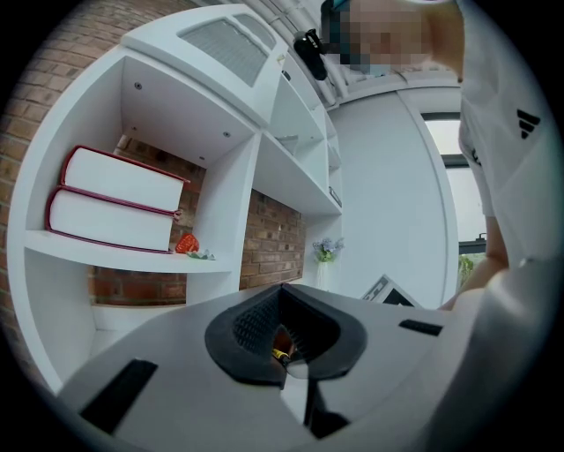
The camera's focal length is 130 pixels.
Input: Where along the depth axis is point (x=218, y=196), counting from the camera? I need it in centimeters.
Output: 25
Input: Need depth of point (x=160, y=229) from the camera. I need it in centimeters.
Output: 14
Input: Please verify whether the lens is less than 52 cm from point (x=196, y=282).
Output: yes
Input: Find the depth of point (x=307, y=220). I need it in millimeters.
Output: 902
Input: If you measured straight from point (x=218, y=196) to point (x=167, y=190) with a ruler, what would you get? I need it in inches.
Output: 4
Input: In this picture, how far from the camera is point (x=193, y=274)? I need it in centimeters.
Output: 27
